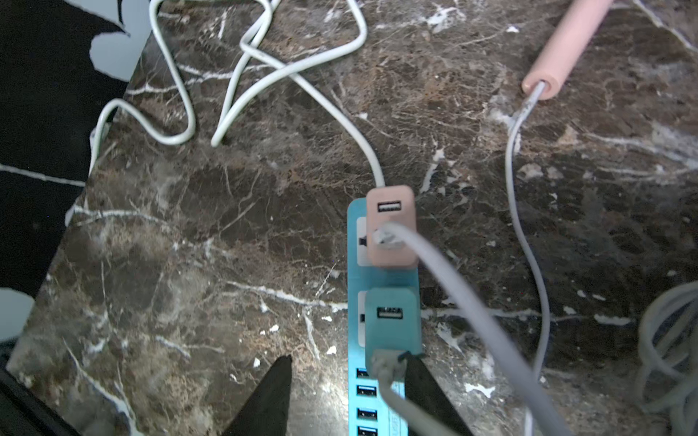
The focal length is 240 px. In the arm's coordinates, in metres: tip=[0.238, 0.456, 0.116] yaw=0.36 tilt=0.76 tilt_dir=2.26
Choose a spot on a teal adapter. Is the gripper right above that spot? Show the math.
Teal adapter: pixel (392, 321)
Where the gripper would land: (362, 348)
Gap right in the image ~ 0.014 m
Gap up in the image ~ 0.013 m
Image right, in the arm's axes = (cos(yaw), sin(yaw)) = (cos(0.36), sin(0.36)) = (0.936, 0.352)
Image up, in the arm's axes = (-sin(yaw), cos(yaw)) = (-0.352, 0.936)
Move = gap right * image right + gap up * image up = 0.014 * (0.936, 0.352) + 0.013 * (-0.352, 0.936) = (0.009, 0.017) m
New position = tip + move = (0.238, 0.456) + (0.009, 0.017) = (0.247, 0.473) m
Length of the move = sqrt(0.009**2 + 0.017**2) = 0.019 m
Lined up (within 0.02 m)? 0.019 < 0.02, so yes
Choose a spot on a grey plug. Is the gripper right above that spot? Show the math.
Grey plug: pixel (385, 362)
Where the gripper would land: (362, 348)
Gap right in the image ~ 0.011 m
Gap up in the image ~ -0.004 m
Image right, in the arm's axes = (cos(yaw), sin(yaw)) = (cos(0.36), sin(0.36)) = (0.936, 0.352)
Image up, in the arm's axes = (-sin(yaw), cos(yaw)) = (-0.352, 0.936)
Move = gap right * image right + gap up * image up = 0.011 * (0.936, 0.352) + (-0.004) * (-0.352, 0.936) = (0.012, 0.000) m
New position = tip + move = (0.238, 0.456) + (0.012, 0.000) = (0.250, 0.456) m
Length of the move = sqrt(0.012**2 + 0.000**2) = 0.012 m
Lined up (within 0.02 m)? 0.012 < 0.02, so yes
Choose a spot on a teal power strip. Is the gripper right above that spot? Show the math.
Teal power strip: pixel (365, 408)
Where the gripper would land: (362, 348)
Gap right in the image ~ -0.010 m
Gap up in the image ~ -0.042 m
Image right, in the arm's axes = (cos(yaw), sin(yaw)) = (cos(0.36), sin(0.36)) = (0.936, 0.352)
Image up, in the arm's axes = (-sin(yaw), cos(yaw)) = (-0.352, 0.936)
Move = gap right * image right + gap up * image up = -0.010 * (0.936, 0.352) + (-0.042) * (-0.352, 0.936) = (0.005, -0.043) m
New position = tip + move = (0.238, 0.456) + (0.005, -0.043) = (0.243, 0.413) m
Length of the move = sqrt(0.005**2 + (-0.043)**2) = 0.043 m
Lined up (within 0.02 m)? 0.043 >= 0.02, so no
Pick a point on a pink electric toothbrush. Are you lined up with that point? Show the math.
Pink electric toothbrush: pixel (562, 45)
Where the gripper would land: (362, 348)
Gap right in the image ~ 0.137 m
Gap up in the image ~ 0.189 m
Image right, in the arm's axes = (cos(yaw), sin(yaw)) = (cos(0.36), sin(0.36)) = (0.936, 0.352)
Image up, in the arm's axes = (-sin(yaw), cos(yaw)) = (-0.352, 0.936)
Move = gap right * image right + gap up * image up = 0.137 * (0.936, 0.352) + 0.189 * (-0.352, 0.936) = (0.062, 0.225) m
New position = tip + move = (0.238, 0.456) + (0.062, 0.225) = (0.300, 0.681) m
Length of the move = sqrt(0.062**2 + 0.225**2) = 0.233 m
Lined up (within 0.02 m)? 0.233 >= 0.02, so no
